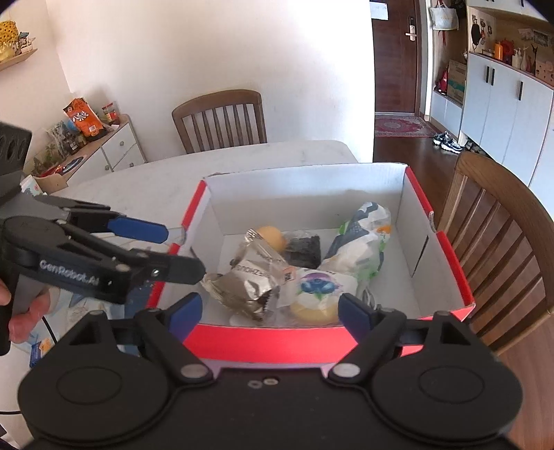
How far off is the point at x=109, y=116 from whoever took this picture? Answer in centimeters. About 104.5 centimeters
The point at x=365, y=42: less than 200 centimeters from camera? Yes
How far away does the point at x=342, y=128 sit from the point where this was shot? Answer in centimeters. About 120.2 centimeters
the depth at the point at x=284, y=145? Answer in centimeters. About 60.3 centimeters
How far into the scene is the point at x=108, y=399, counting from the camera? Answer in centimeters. About 4.0 centimeters
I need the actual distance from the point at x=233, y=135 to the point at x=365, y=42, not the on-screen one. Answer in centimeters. About 80.8 centimeters
